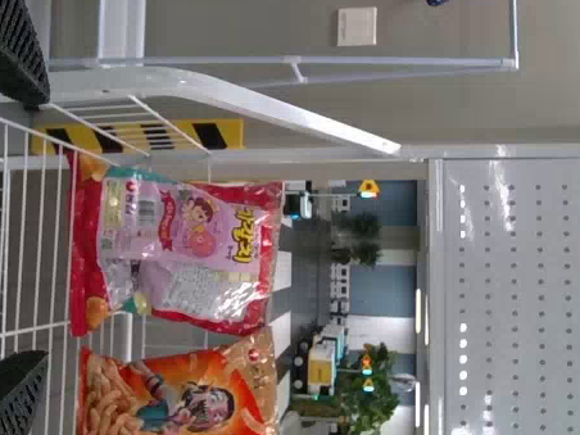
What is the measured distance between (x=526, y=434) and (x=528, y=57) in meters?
1.289

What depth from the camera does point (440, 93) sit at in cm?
154.3

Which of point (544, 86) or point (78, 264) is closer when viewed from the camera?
point (78, 264)

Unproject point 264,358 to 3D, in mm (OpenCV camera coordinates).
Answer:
(-27, 152, 538)

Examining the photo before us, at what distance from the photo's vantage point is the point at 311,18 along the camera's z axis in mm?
1635

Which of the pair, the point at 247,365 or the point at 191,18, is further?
the point at 191,18

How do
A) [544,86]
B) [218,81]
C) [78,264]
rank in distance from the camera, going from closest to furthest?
1. [218,81]
2. [78,264]
3. [544,86]

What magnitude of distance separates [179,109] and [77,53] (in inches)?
16.97

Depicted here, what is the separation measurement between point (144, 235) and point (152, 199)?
0.131 feet

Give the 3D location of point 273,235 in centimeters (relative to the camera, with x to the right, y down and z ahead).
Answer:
(-1.9, 2.0, 56.3)

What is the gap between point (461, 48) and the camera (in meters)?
1.548

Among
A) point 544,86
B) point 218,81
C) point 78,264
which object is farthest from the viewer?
point 544,86

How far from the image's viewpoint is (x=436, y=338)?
533mm

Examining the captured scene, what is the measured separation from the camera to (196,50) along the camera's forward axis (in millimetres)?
1684

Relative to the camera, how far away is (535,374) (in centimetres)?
52.0

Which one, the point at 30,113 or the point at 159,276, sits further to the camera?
the point at 30,113

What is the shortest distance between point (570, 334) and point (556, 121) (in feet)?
3.745

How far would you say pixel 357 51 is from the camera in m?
1.598

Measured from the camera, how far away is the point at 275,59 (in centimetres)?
133.4

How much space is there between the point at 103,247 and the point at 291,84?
112.5cm

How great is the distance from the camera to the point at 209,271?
1.649 feet

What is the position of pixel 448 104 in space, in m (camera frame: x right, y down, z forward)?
(0.465, -0.334, 1.536)

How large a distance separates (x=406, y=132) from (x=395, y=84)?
0.509 ft
